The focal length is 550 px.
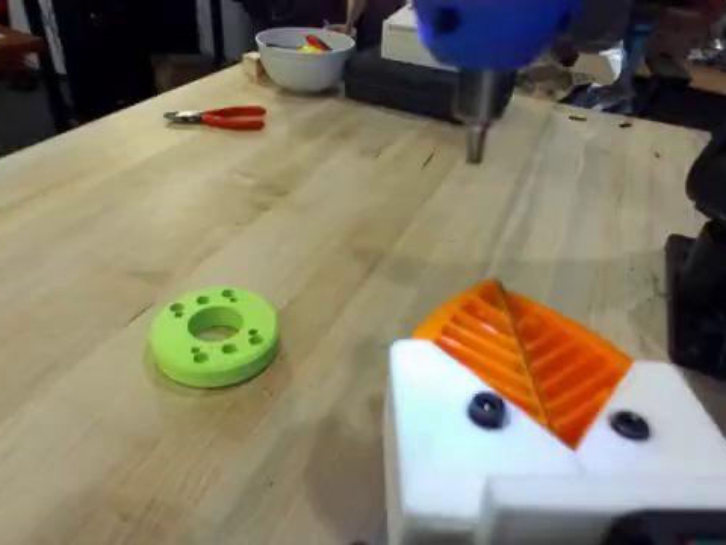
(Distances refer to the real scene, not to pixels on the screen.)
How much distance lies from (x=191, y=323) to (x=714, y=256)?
0.40 metres

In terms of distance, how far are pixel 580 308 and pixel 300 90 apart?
0.56 m

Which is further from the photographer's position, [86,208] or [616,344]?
[86,208]

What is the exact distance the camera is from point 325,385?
1.229 ft

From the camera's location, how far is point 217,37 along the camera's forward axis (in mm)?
2370

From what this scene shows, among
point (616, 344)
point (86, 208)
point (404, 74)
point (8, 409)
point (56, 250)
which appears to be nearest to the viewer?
point (8, 409)

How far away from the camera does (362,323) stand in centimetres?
43.1

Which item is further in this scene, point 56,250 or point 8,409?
point 56,250

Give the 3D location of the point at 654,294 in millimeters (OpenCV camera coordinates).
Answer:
(260, 20, 490)

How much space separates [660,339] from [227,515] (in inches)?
13.84

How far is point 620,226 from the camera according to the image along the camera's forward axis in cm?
58.8

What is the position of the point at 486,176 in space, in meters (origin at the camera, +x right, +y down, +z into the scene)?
(0.149, -0.116, 0.666)

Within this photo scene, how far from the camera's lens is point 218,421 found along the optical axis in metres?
0.34

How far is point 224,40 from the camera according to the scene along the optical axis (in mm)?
2480

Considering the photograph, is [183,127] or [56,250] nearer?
[56,250]

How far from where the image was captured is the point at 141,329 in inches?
16.02

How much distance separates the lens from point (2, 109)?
297.0 centimetres

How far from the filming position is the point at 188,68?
2204 millimetres

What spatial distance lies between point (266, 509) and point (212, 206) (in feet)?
1.13

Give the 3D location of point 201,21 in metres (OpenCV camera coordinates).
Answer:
(-0.700, -1.088, 2.409)

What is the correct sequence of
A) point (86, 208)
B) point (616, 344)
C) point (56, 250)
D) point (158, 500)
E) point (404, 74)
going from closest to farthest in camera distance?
point (158, 500), point (616, 344), point (56, 250), point (86, 208), point (404, 74)

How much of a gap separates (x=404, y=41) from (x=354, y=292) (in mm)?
509

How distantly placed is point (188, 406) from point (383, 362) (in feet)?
0.44
